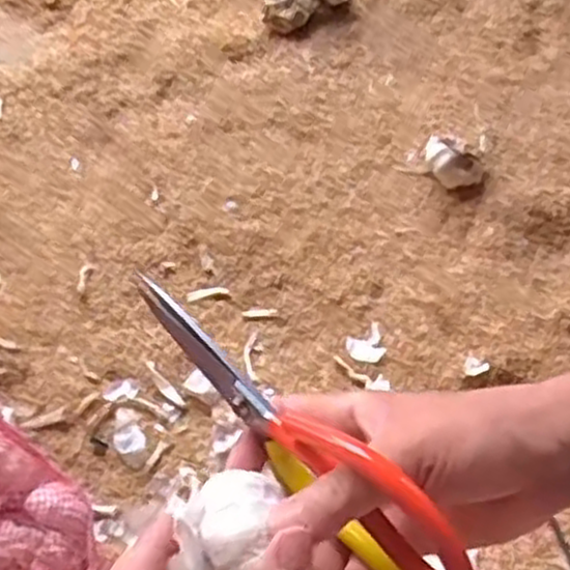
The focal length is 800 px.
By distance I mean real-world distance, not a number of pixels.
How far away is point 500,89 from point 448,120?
8.1 cm

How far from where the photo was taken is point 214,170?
92.8cm

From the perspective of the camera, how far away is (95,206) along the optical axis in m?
0.936

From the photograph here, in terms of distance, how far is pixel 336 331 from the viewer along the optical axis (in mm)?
824

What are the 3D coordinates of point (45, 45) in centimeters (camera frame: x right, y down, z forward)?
(-31.2, -31.4, 107.8)

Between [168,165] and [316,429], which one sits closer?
[316,429]

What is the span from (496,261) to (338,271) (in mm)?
169

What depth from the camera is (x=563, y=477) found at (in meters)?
0.311

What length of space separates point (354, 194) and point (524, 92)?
0.242 meters

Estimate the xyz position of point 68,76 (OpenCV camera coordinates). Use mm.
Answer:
(-267, -260, 1021)

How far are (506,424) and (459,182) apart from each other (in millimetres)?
586

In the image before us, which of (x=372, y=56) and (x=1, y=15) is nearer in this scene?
(x=372, y=56)

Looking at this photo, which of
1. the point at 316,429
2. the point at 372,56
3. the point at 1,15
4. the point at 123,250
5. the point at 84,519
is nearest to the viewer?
the point at 316,429

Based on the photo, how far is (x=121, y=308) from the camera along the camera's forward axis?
86.1 cm

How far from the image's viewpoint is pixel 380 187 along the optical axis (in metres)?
0.907

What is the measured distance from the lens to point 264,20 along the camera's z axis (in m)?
1.012

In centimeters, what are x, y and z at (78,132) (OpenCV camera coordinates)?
(-24.8, -18.4, 98.8)

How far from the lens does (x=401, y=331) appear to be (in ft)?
2.635

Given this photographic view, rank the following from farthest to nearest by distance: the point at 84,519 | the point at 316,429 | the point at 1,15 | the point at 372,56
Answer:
the point at 1,15, the point at 372,56, the point at 84,519, the point at 316,429

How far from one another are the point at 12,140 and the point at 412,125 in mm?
484

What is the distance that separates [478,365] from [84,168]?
1.701 ft

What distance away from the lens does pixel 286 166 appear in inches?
36.47

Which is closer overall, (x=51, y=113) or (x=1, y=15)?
(x=51, y=113)
